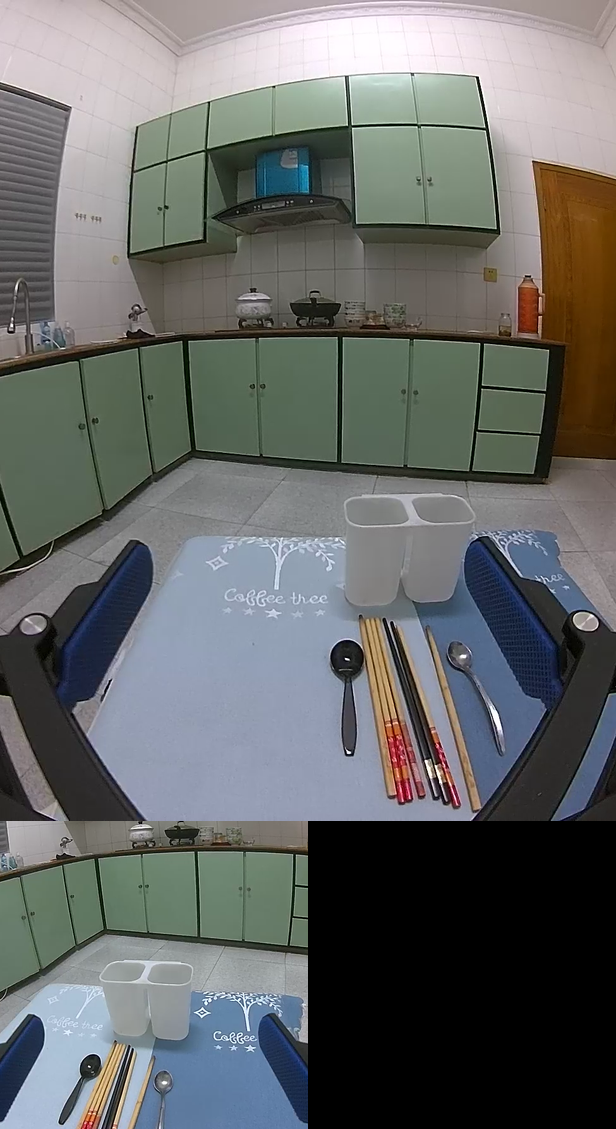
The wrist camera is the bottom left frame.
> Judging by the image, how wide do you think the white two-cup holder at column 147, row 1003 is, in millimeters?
Best guess: 146 millimeters.
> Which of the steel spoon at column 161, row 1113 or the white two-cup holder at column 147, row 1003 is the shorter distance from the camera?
The closer one is the steel spoon.
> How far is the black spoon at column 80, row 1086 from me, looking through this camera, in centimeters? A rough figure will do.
34 centimeters.
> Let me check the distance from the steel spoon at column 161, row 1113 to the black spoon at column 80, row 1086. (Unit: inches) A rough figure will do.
Looks like 5 inches.
